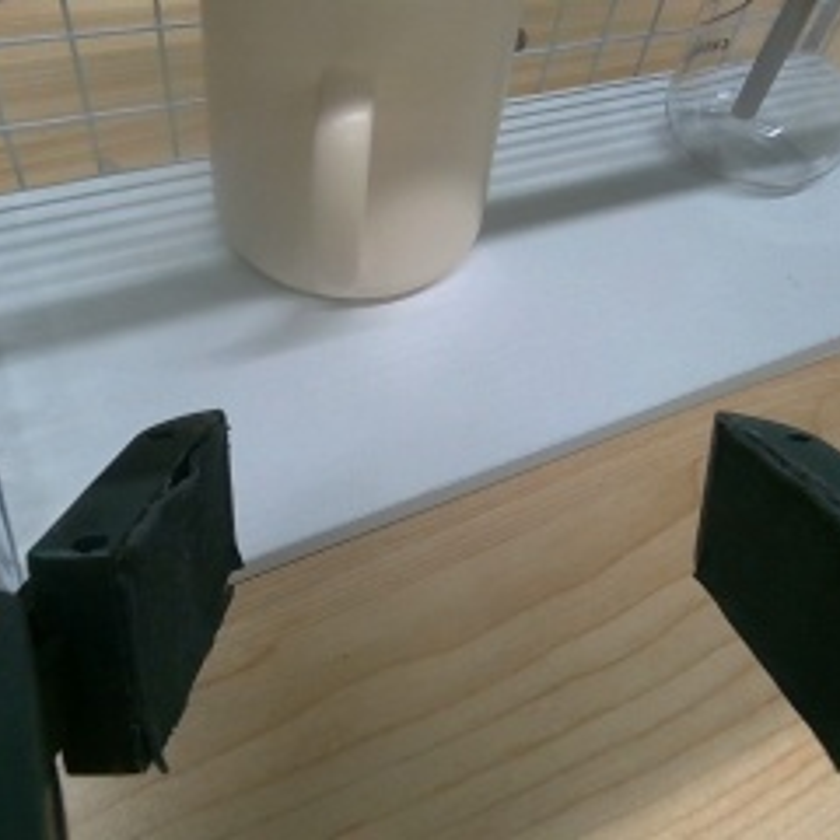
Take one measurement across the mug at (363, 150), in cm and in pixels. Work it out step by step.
Actual span ~ 7.5 cm
Edges: (211, 150), (491, 150)
Apparent span = 491 - 211 = 280 px
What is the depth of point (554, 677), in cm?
18.3
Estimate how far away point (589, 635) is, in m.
0.190
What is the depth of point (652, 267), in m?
0.250
